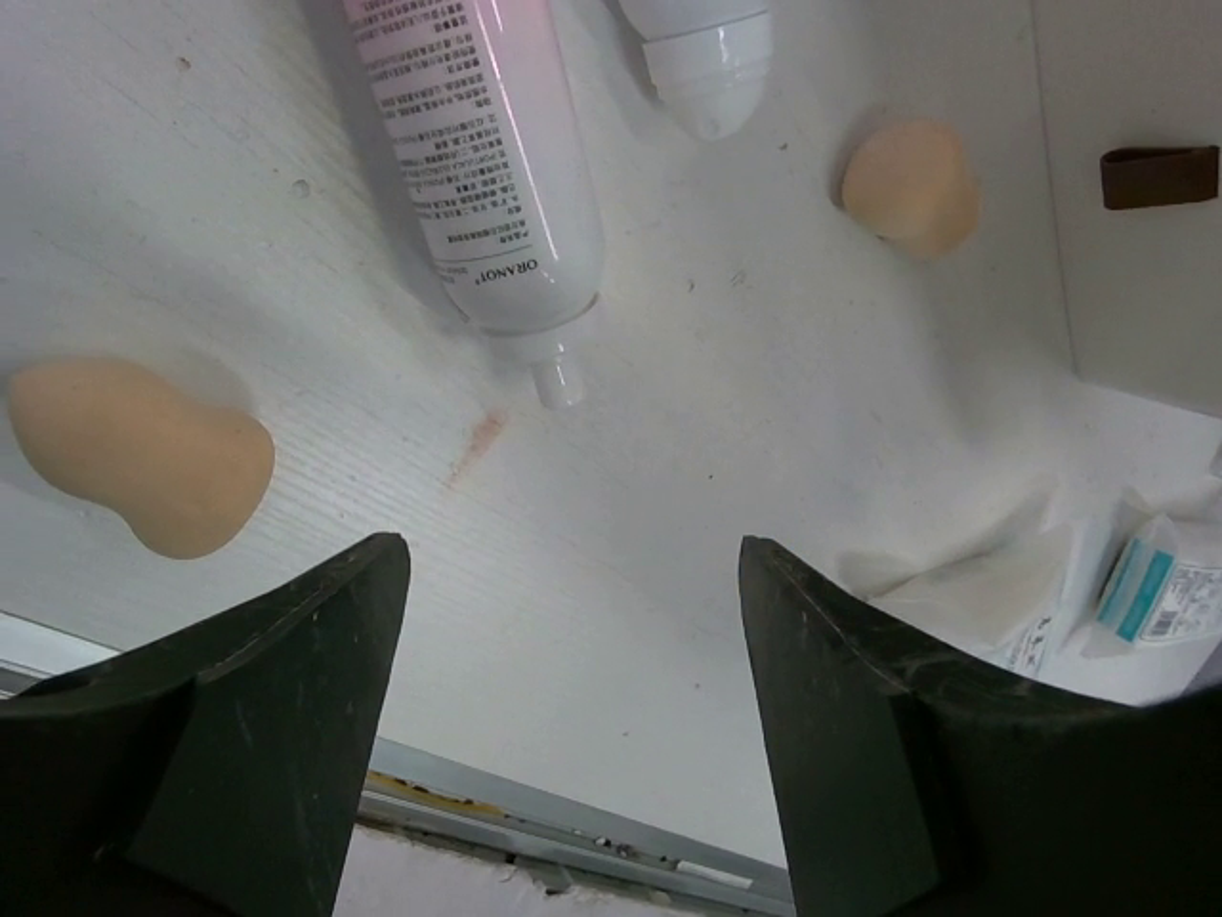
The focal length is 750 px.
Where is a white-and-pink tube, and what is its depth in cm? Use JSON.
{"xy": [476, 153], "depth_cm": 16.5}
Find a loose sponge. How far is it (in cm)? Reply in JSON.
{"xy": [138, 457], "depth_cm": 16.4}
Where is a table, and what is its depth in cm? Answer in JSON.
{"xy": [764, 440], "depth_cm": 29.5}
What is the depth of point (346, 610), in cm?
11.6
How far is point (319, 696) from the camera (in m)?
0.11
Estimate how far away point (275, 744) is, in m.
0.09
